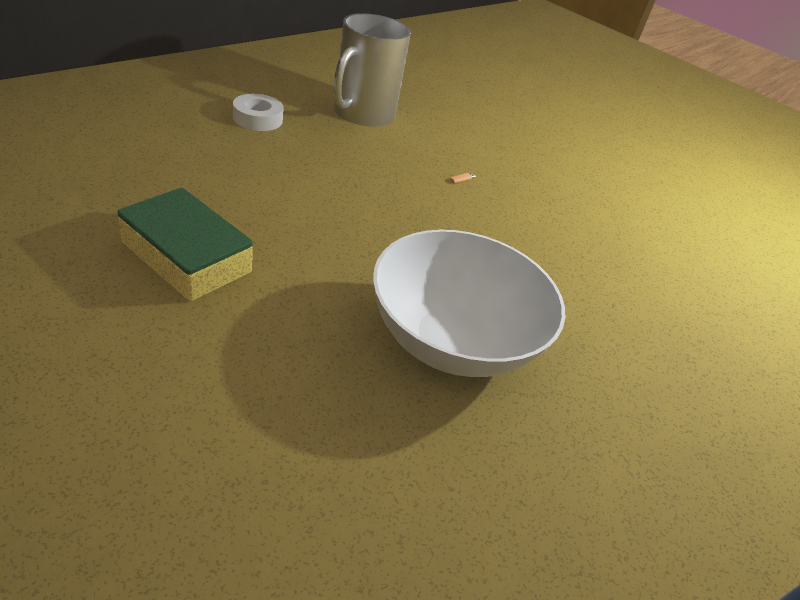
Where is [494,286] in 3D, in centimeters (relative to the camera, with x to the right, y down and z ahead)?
(8.8, -1.3, 58.2)

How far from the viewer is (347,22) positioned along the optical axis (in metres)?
0.788

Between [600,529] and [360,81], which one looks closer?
[600,529]

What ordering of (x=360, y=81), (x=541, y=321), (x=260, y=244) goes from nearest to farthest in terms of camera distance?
(x=541, y=321), (x=260, y=244), (x=360, y=81)

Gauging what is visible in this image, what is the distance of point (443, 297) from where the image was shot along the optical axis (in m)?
0.582

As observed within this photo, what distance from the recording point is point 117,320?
1.644 feet

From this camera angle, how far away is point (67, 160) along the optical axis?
65.0 cm

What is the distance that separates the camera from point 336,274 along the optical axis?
0.591 m

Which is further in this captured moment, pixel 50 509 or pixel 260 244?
pixel 260 244

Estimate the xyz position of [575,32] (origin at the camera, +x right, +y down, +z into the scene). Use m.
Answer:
(0.363, -0.554, 1.297)

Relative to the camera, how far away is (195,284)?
0.521 metres

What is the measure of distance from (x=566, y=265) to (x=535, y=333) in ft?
0.526

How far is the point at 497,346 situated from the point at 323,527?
0.738ft

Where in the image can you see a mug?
[370, 69]

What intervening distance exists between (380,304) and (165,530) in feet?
0.704

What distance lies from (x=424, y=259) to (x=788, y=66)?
4.490m

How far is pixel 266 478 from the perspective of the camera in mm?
422

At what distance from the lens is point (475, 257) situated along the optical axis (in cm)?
58.4
